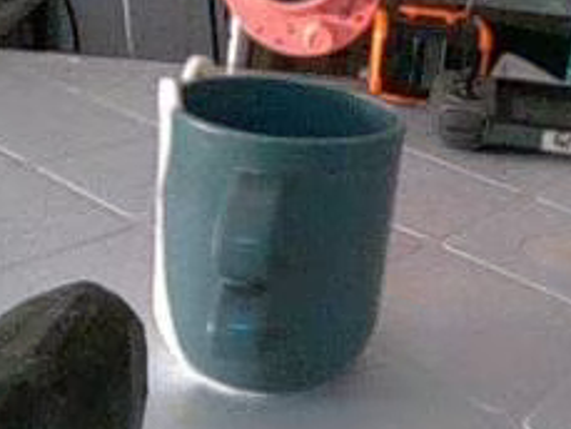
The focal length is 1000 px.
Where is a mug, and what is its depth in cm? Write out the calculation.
Position in the image: (278, 168)
Endpoints: (156, 227), (387, 239)
Size in pixels = √((387 − 156)² + (239 − 227)²) = 231 px
Real size ≈ 7.2 cm
Depth = focal length × real size / size in pixels = 1000 × 7.2 / 231 = 31.2 cm
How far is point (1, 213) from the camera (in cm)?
46.0
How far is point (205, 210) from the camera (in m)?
0.297
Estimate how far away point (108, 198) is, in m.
0.495
